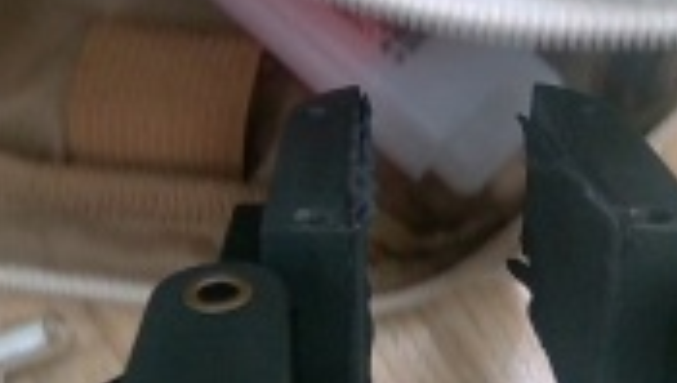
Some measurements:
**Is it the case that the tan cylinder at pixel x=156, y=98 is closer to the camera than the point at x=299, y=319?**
No.

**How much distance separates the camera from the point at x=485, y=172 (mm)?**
Depth: 102mm.

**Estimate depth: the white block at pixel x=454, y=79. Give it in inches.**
The white block at pixel x=454, y=79 sits about 4.0in away.

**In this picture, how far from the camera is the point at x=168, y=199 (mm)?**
It's 102mm away.

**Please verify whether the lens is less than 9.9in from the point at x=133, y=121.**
Yes.

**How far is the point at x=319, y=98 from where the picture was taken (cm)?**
Roughly 9.3cm.

